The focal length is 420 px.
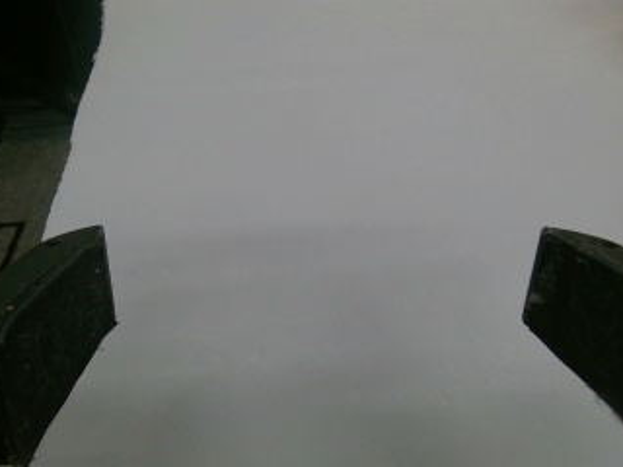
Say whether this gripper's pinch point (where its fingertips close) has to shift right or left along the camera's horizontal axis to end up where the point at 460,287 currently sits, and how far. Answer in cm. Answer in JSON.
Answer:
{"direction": "right", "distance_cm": 5.5}

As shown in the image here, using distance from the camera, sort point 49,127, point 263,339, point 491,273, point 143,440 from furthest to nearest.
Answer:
point 49,127
point 491,273
point 263,339
point 143,440

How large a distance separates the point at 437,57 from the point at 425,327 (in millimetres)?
185

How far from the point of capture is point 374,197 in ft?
0.619

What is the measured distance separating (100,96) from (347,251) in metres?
0.170

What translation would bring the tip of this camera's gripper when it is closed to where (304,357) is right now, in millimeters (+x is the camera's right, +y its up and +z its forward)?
(-2, -39, 29)

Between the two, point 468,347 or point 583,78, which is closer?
point 468,347

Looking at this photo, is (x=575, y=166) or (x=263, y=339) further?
(x=575, y=166)

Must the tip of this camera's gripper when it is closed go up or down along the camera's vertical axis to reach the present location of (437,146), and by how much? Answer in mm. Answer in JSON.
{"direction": "up", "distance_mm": 44}

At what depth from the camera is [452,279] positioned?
0.537ft

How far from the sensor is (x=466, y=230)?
7.05 inches

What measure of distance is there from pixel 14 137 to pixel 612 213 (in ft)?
5.414

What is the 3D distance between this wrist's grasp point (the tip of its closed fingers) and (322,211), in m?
0.072

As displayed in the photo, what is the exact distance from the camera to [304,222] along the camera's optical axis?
0.584ft

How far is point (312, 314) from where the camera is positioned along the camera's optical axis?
151 mm

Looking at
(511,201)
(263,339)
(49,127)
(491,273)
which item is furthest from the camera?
(49,127)

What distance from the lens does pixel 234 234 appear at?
17.2 centimetres

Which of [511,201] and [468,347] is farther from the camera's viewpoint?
[511,201]

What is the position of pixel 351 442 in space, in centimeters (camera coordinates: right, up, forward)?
(1.2, -6.2, 12.6)

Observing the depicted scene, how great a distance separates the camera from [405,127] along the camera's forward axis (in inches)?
8.70

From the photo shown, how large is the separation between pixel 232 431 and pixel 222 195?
3.88 inches

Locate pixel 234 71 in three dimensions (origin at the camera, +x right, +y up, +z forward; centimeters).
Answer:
(-4.6, 9.8, 25.0)

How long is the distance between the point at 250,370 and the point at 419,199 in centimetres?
10.4

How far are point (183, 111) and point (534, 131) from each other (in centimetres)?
18.1

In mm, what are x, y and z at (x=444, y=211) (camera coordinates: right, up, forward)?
(56, 10, 185)

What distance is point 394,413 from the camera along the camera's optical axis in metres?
0.132

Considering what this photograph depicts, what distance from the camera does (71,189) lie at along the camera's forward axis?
18.5cm
